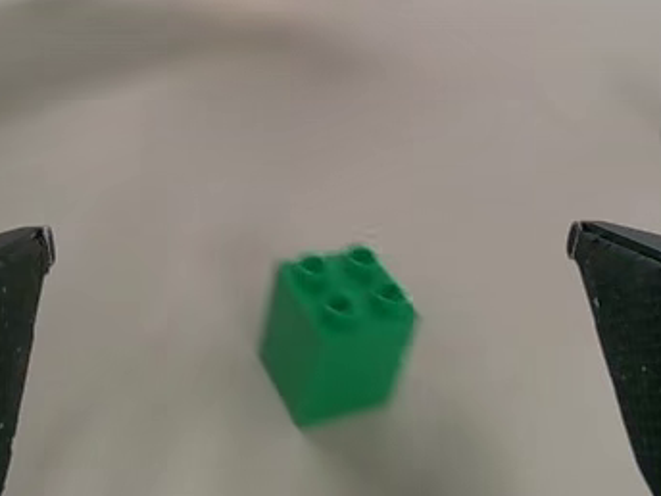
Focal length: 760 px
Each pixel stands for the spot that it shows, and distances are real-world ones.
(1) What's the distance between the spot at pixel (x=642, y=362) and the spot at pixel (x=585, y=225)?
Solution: 0.021 m.
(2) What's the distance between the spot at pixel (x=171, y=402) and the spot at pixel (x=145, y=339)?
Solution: 0.025 m.
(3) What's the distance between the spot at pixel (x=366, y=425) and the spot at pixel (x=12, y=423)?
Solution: 0.153 m.
